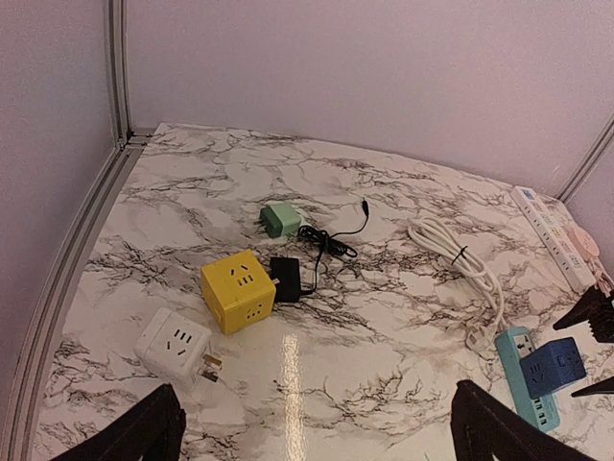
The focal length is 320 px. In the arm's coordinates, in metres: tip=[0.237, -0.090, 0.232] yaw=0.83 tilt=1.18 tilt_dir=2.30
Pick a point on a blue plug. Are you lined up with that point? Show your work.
Blue plug: pixel (553, 367)
Where the gripper would land if lowered straight down: (261, 453)
Gap right in the image ≈ 0.331 m
Gap up in the image ≈ 0.057 m
Image right, in the arm's axes = (cos(yaw), sin(yaw)) = (cos(0.83), sin(0.83)) = (0.675, 0.738)
Image up, in the arm's axes = (-sin(yaw), cos(yaw)) = (-0.738, 0.675)
Move = gap right * image right + gap up * image up = 0.331 * (0.675, 0.738) + 0.057 * (-0.738, 0.675) = (0.181, 0.283) m
Target = tip + move = (0.237, -0.090) + (0.181, 0.283) = (0.418, 0.193) m
Distance to move = sqrt(0.181^2 + 0.283^2) = 0.336 m
Lined up (within 0.02 m)? 0.336 >= 0.02, so no
